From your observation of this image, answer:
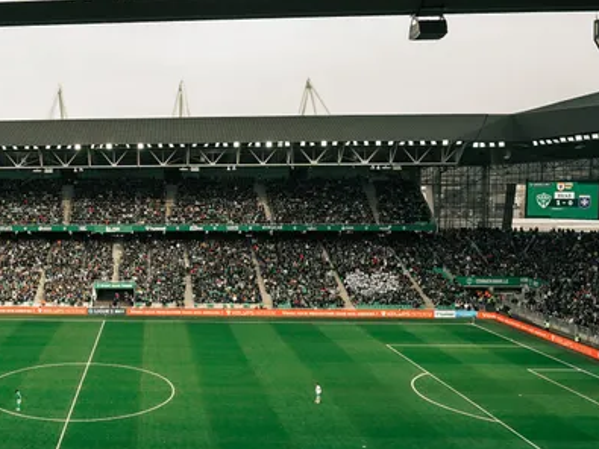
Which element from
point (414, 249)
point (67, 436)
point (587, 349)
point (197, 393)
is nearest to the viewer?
point (67, 436)

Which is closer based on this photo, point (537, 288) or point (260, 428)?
point (260, 428)

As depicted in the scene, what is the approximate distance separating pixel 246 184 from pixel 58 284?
65.5 ft

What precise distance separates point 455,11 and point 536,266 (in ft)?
184

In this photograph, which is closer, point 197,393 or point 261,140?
point 197,393

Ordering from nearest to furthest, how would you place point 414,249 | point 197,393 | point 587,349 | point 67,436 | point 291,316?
point 67,436 → point 197,393 → point 587,349 → point 291,316 → point 414,249

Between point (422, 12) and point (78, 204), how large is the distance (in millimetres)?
60781

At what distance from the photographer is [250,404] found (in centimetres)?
3325

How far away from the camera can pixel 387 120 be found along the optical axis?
60678mm

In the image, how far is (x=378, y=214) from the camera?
226ft

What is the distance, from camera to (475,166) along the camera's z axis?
69948 mm

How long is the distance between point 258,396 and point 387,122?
101 ft

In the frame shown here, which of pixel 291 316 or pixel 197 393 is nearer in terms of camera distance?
pixel 197 393

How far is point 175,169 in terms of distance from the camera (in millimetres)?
69484

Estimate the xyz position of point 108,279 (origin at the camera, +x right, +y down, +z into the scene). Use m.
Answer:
(-14.46, 4.25, 59.10)

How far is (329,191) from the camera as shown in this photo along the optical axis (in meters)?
70.4

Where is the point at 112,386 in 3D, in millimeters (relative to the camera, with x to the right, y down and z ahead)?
(-8292, 7261, 34742)

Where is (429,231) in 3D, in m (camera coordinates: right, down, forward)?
(9.83, 0.56, 68.68)

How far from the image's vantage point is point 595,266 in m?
58.9

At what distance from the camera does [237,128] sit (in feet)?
199

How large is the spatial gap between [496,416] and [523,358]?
1211 centimetres

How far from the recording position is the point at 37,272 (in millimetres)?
58590

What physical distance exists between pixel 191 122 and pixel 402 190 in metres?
20.4
